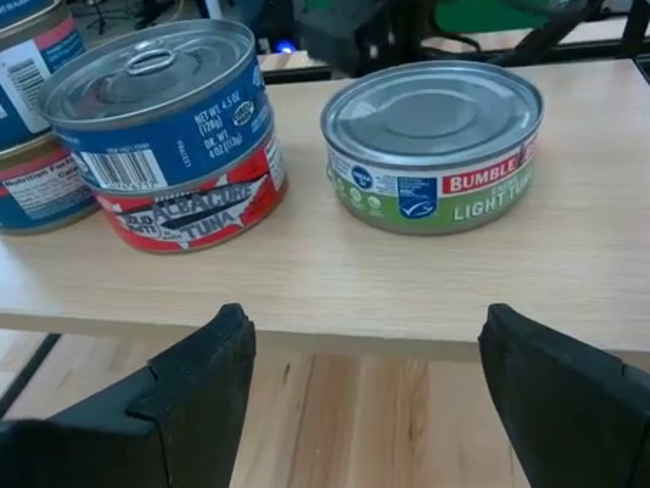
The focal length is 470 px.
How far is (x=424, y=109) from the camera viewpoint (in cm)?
18.5

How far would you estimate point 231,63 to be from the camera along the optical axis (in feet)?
0.561

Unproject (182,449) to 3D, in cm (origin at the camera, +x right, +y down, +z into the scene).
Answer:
(-2.0, 2.9, 6.5)

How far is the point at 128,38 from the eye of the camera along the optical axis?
8.12 inches

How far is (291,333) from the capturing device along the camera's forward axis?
153 mm

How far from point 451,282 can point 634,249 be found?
0.210ft

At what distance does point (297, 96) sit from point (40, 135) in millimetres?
147

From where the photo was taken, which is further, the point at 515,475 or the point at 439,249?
the point at 515,475

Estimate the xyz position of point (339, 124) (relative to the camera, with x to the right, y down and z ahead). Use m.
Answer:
(0.006, -0.048, 0.186)

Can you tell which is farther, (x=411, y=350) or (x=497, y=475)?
(x=497, y=475)

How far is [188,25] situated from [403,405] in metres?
0.234

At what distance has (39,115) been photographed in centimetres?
18.9

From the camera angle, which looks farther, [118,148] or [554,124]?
[554,124]

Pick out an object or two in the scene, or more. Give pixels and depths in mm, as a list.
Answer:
- single green-label tin (435, 144): 165 mm

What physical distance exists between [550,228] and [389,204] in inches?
2.36

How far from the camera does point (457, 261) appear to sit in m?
0.165

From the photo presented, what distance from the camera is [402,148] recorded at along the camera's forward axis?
166 millimetres

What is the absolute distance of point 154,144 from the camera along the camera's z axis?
0.157 meters
